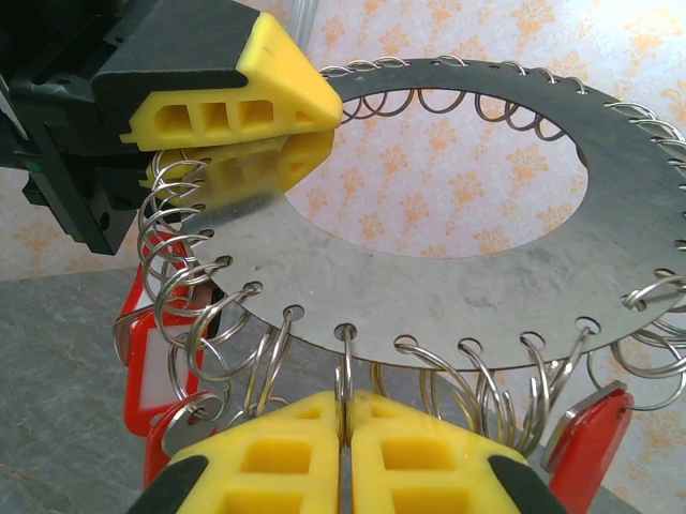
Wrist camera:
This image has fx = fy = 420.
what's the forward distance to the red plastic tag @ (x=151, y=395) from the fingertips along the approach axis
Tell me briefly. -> Still 26 mm.
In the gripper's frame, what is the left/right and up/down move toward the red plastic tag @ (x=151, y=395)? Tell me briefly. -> Move 60 mm left and 22 mm down.
